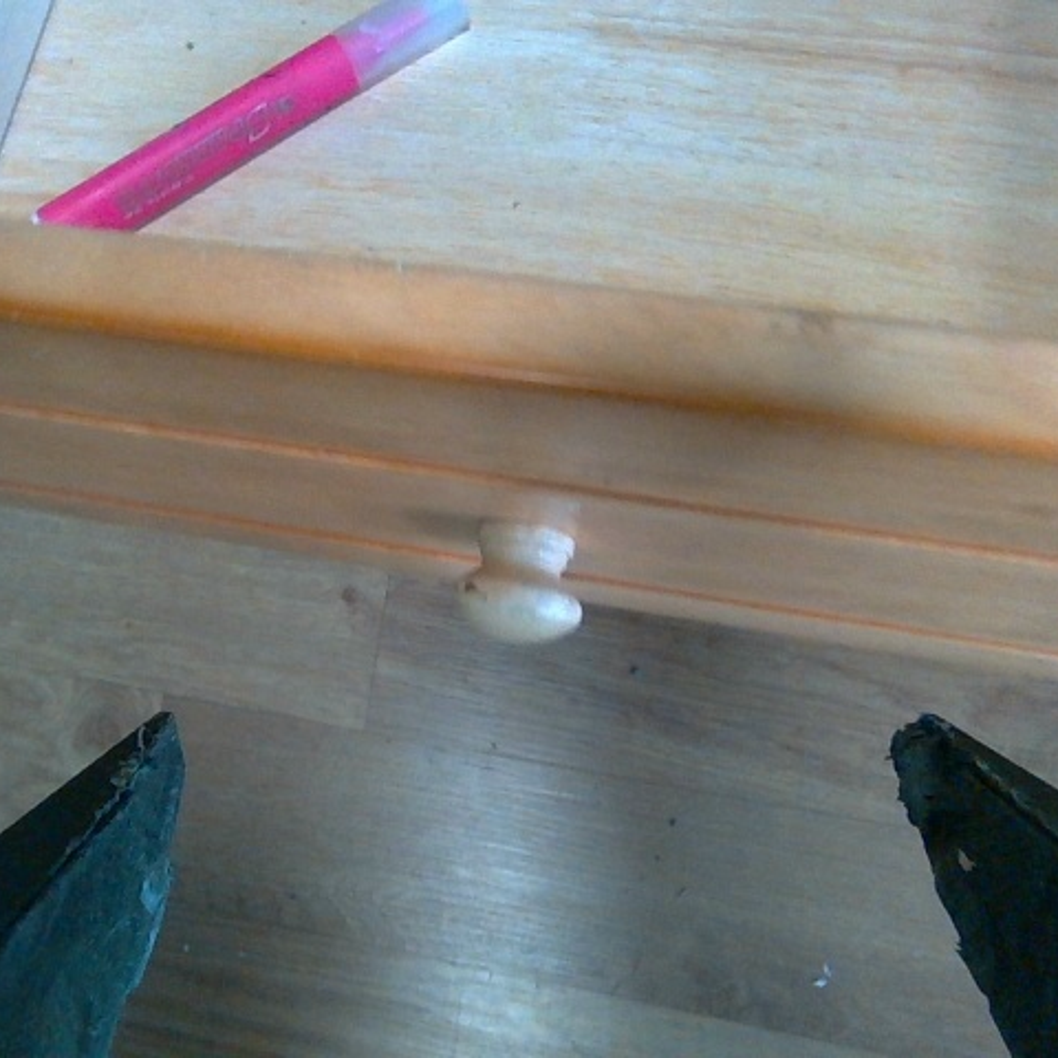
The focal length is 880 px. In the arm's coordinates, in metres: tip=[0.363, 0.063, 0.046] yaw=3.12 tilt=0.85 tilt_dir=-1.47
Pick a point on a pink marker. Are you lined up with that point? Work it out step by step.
Pink marker: at (243, 124)
Where the gripper would land, going straight down: (560, 810)
Gap right in the image ≈ -0.076 m
Gap up in the image ≈ 0.167 m
Image right, in the arm's axes = (cos(yaw), sin(yaw)) = (cos(3.12), sin(3.12)) = (-1.000, 0.022)
Image up, in the arm's axes = (-sin(yaw), cos(yaw)) = (-0.022, -1.000)
Move = gap right * image right + gap up * image up = -0.076 * (-1.000, 0.022) + 0.167 * (-0.022, -1.000) = (0.072, -0.169) m
Target = tip + move = (0.363, 0.063) + (0.072, -0.169) = (0.435, -0.106) m
Distance to move = sqrt(0.072^2 + (-0.169)^2) = 0.184 m
Lined up (within 0.02 m)? 0.184 >= 0.02, so no
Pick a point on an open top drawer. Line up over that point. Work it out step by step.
Open top drawer: at (452, 397)
Where the gripper would land, going straight down: (560, 810)
Gap right in the image ≈ -0.008 m
Gap up in the image ≈ 0.042 m
Image right, in the arm's axes = (cos(yaw), sin(yaw)) = (cos(3.12), sin(3.12)) = (-1.000, 0.022)
Image up, in the arm's axes = (-sin(yaw), cos(yaw)) = (-0.022, -1.000)
Move = gap right * image right + gap up * image up = -0.008 * (-1.000, 0.022) + 0.042 * (-0.022, -1.000) = (0.007, -0.042) m
Target = tip + move = (0.363, 0.063) + (0.007, -0.042) = (0.370, 0.021) m
Distance to move = sqrt(0.007^2 + (-0.042)^2) = 0.043 m
Already lined up (within 0.02 m)? 0.043 >= 0.02, so no
